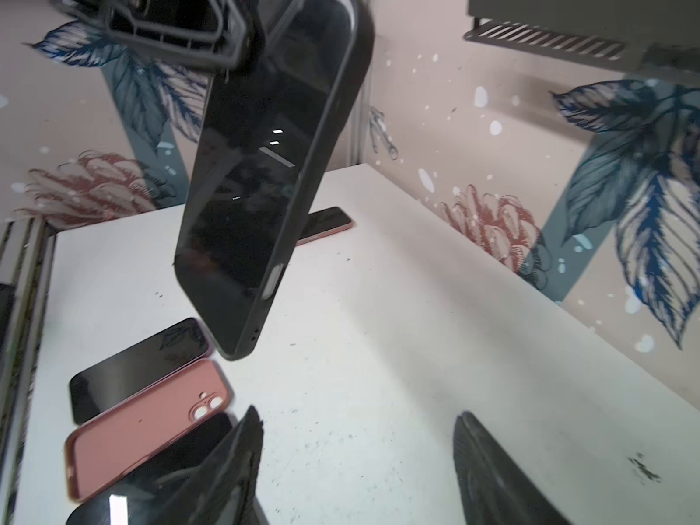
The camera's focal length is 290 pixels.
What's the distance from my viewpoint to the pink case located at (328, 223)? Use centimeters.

approximately 61.6 centimeters

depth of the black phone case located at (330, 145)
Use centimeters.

approximately 10.1 centimeters

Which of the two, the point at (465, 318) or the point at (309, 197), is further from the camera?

the point at (465, 318)

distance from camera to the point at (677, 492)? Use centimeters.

approximately 31.0 centimeters

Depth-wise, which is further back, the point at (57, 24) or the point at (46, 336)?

the point at (57, 24)

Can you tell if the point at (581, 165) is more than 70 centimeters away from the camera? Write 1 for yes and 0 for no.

0

